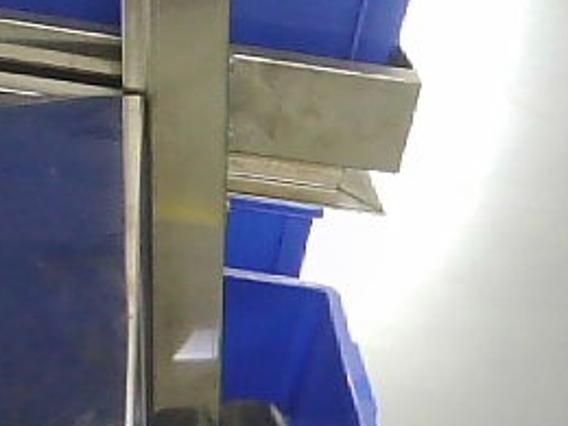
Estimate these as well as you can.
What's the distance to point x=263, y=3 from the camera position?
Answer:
around 0.732 metres
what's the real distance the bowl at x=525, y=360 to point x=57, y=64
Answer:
can't see any bowl
